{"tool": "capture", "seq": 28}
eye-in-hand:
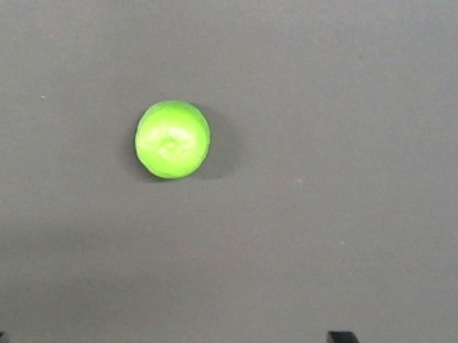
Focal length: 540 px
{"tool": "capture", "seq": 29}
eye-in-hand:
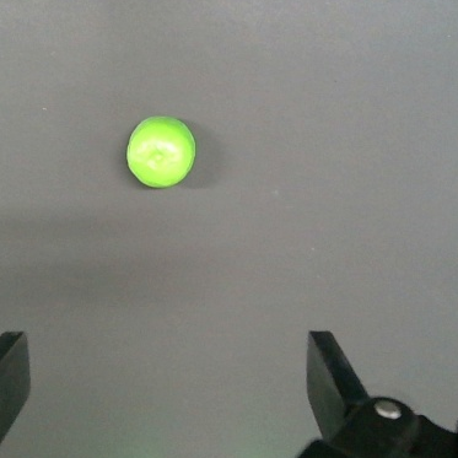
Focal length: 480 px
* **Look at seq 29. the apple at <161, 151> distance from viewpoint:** 501 millimetres
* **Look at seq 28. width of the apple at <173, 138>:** 76 millimetres
